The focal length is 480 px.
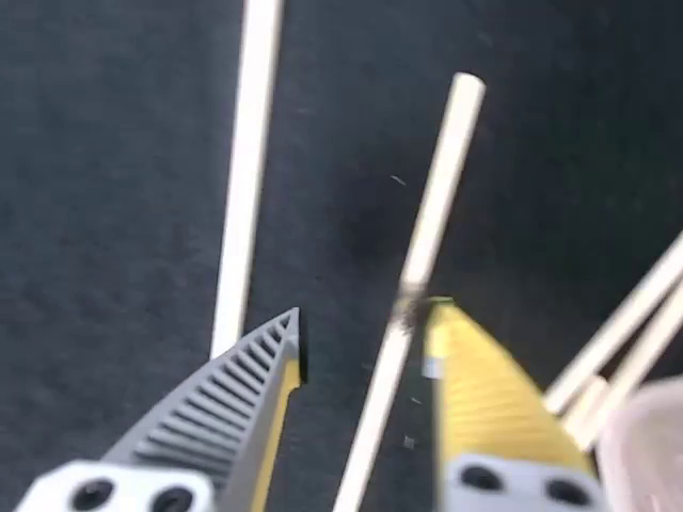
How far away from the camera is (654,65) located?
12.5 centimetres

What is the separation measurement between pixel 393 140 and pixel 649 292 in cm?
8.6

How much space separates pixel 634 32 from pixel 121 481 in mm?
150

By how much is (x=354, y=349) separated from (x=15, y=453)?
0.411 ft

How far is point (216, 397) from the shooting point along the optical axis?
0.097 metres

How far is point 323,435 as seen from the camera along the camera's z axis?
0.520 ft

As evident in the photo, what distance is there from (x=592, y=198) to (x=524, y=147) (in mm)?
24

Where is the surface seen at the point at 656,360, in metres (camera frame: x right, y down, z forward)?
(0.097, 0.033, 0.144)

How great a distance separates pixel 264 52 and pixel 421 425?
12.1 cm

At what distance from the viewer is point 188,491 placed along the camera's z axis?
7.2 cm

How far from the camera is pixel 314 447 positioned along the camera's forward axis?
160 millimetres

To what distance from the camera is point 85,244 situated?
0.483 ft

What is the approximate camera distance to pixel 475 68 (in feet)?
0.418

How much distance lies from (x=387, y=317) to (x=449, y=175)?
0.046 metres

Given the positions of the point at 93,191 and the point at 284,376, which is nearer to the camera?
the point at 284,376

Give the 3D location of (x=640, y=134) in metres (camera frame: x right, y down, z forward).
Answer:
(0.083, -0.031, 0.129)

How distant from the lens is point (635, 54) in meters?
0.125

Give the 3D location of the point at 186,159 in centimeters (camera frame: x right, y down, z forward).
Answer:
(-4.1, -2.6, 13.9)

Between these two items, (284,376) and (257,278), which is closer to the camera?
(284,376)

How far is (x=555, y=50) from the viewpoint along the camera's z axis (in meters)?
0.125

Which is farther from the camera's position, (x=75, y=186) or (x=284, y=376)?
(x=75, y=186)
